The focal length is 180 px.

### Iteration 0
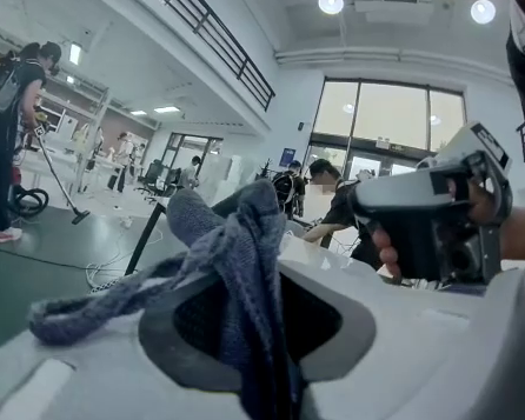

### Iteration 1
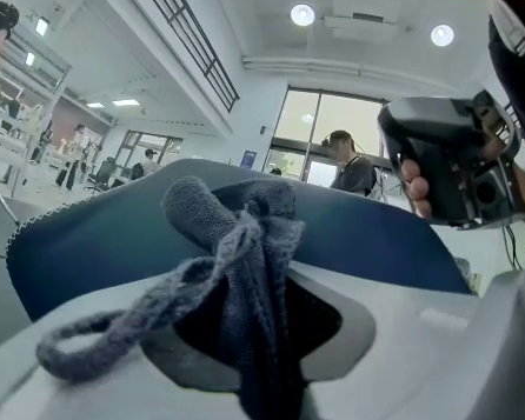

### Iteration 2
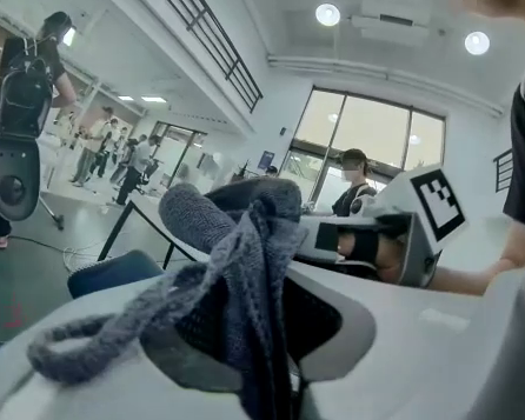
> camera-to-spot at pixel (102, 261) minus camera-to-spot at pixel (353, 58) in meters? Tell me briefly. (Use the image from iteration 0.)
Close to -1.83 m.
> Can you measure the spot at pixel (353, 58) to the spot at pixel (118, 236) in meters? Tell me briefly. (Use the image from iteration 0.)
About 5.54 m, straight-line.
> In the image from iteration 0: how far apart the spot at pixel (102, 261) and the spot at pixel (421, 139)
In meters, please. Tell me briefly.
Close to 5.28 m.
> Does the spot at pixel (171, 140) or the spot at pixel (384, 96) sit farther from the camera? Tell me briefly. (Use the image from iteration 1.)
I'd go with the spot at pixel (171, 140).
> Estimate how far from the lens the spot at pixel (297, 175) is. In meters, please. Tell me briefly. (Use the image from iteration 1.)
Close to 3.96 m.
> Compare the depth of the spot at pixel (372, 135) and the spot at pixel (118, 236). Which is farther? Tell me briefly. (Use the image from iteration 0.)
The more distant is the spot at pixel (372, 135).
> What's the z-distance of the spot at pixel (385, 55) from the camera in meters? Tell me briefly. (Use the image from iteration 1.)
The camera is 2.76 m from the spot at pixel (385, 55).
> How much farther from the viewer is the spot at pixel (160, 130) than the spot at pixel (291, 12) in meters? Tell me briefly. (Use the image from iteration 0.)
About 3.49 m further away.
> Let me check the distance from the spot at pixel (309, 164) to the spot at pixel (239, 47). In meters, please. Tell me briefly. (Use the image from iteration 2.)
Roughly 3.17 m.
